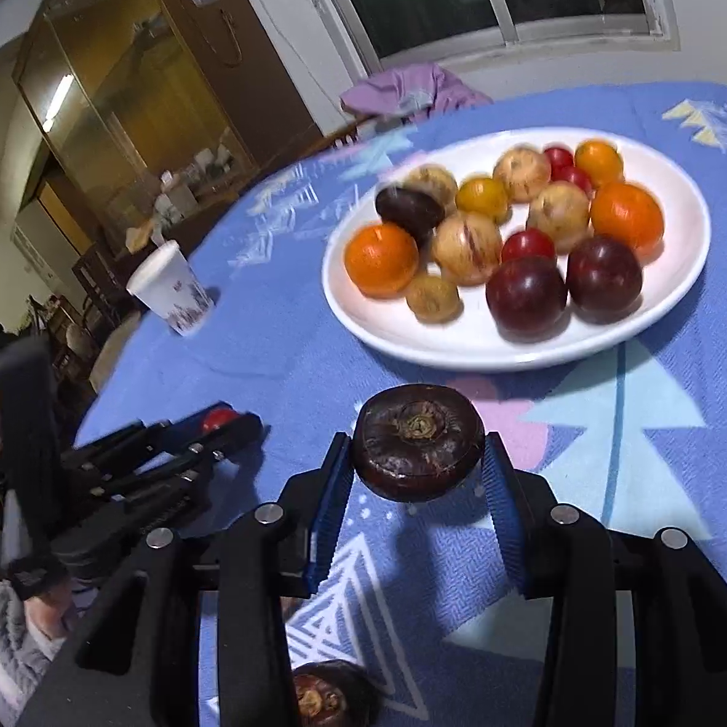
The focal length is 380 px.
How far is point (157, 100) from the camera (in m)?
0.927
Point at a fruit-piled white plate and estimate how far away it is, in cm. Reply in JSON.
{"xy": [472, 342], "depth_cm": 19.9}
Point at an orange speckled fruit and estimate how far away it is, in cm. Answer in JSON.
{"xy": [380, 253], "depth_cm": 22.2}
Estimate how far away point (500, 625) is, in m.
0.115
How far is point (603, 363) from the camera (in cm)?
17.2
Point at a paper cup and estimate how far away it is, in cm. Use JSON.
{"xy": [165, 281], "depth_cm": 30.5}
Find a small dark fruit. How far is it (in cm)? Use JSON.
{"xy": [602, 267], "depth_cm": 15.5}
